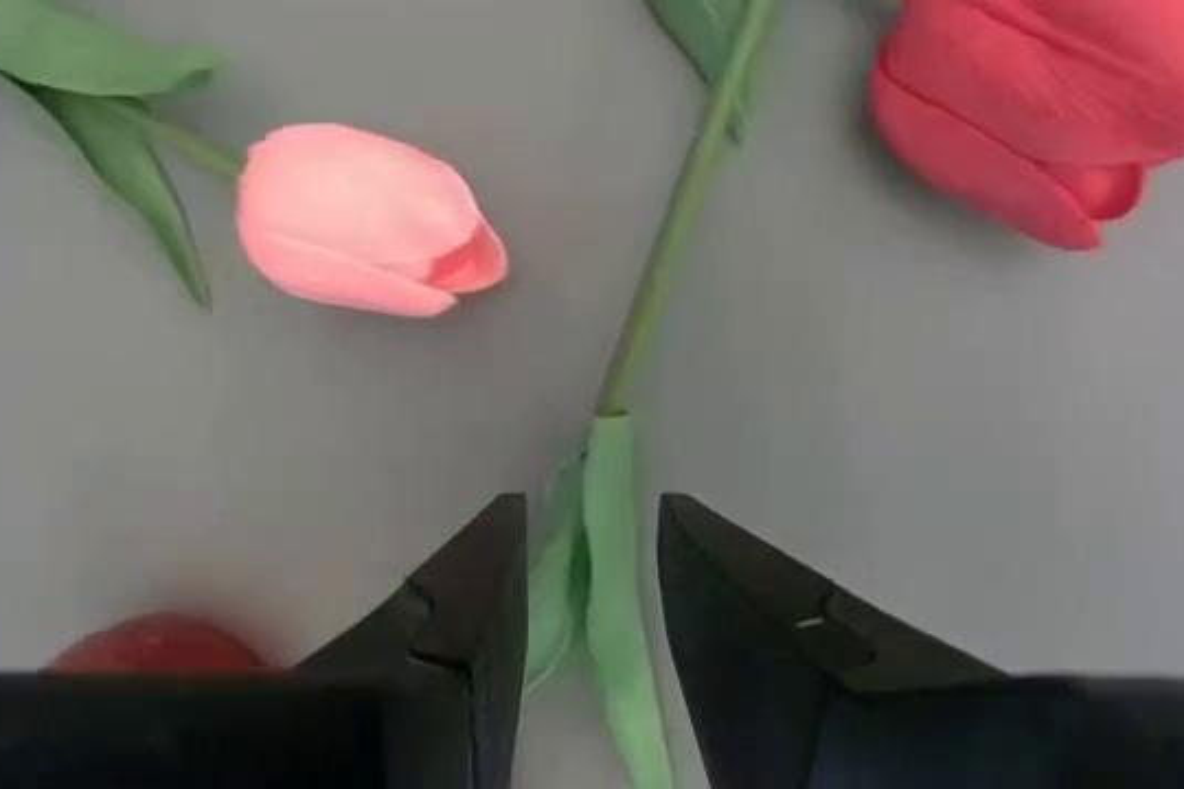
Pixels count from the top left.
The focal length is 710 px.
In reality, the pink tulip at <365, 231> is 1.2 inches wide.
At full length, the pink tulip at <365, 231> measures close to 1.9 inches.
